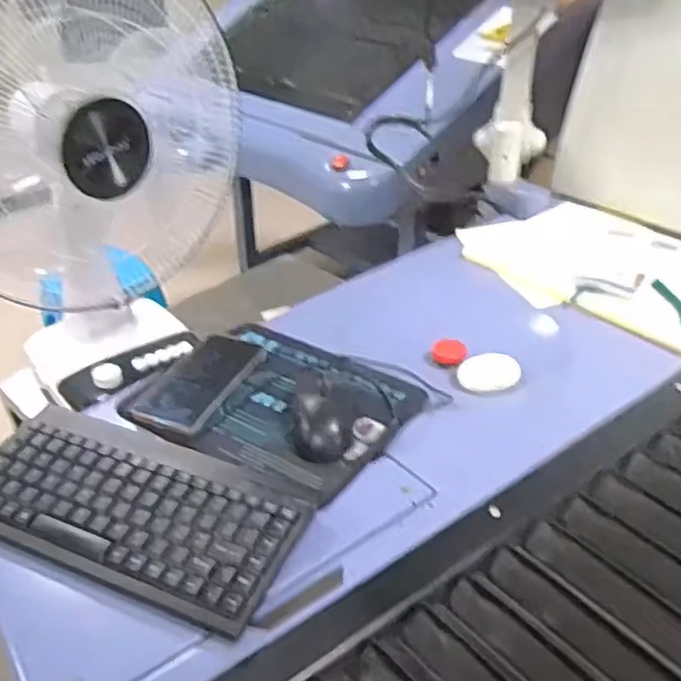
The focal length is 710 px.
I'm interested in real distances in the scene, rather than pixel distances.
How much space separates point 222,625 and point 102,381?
27.56 inches

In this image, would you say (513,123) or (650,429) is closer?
(650,429)

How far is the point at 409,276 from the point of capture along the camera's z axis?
0.938 meters

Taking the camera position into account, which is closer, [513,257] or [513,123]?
[513,257]

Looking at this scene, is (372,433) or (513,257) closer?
(372,433)

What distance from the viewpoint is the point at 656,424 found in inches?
27.52

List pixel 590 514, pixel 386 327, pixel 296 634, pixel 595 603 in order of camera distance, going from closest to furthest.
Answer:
pixel 296 634
pixel 595 603
pixel 590 514
pixel 386 327

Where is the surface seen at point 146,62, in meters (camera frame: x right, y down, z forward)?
(-0.272, -0.382, 1.016)

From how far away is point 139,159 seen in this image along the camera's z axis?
0.990 meters

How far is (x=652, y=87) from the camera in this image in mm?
1039

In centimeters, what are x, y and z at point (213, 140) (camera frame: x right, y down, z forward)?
(-20.0, -30.6, 113.3)

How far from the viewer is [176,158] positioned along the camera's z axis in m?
1.115

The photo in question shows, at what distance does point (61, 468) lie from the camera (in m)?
0.593

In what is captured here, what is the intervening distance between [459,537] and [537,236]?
1.802 ft

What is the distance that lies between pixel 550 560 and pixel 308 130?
1250mm

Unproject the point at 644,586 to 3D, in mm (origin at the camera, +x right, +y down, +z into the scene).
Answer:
(237, 194, 563)

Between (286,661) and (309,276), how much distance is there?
1382 mm

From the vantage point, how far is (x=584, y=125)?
3.593 feet

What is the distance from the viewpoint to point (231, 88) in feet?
3.672

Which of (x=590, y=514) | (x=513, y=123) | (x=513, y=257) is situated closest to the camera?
(x=590, y=514)

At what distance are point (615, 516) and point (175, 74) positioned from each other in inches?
32.62

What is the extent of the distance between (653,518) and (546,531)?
9.2cm

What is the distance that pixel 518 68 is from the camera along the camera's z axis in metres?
1.070
